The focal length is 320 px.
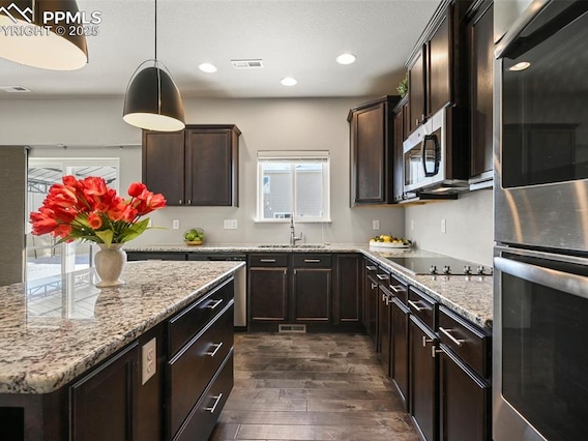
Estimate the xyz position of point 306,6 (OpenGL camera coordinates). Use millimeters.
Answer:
(102, 1628, -2415)

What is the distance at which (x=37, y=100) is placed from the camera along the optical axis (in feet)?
14.3

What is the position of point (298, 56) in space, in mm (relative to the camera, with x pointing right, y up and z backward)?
(50, 1613, -3118)

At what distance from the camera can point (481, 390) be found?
40.1 inches

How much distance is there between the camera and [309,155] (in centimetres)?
420

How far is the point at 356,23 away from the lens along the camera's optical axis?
8.54 feet

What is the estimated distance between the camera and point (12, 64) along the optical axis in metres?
3.43

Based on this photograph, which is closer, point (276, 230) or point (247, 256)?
point (247, 256)

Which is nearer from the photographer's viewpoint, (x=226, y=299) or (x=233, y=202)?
(x=226, y=299)

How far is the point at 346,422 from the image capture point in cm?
196

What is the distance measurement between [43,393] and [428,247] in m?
3.22

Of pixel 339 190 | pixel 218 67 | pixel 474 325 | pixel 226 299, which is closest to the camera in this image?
pixel 474 325

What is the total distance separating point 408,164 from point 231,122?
2.56 metres

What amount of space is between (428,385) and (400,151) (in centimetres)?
231

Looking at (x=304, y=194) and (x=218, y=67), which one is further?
(x=304, y=194)

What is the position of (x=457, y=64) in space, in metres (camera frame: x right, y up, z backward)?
(0.91, 0.87, -1.75)

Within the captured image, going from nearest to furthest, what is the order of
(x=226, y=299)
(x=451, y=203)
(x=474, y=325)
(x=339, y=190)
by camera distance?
(x=474, y=325)
(x=226, y=299)
(x=451, y=203)
(x=339, y=190)

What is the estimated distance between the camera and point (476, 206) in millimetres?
2229

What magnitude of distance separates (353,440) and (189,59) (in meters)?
3.50

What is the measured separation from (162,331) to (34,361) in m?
0.50

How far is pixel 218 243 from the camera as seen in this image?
4.27 metres

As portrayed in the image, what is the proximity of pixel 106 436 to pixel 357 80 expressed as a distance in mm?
3742

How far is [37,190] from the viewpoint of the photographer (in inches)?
174
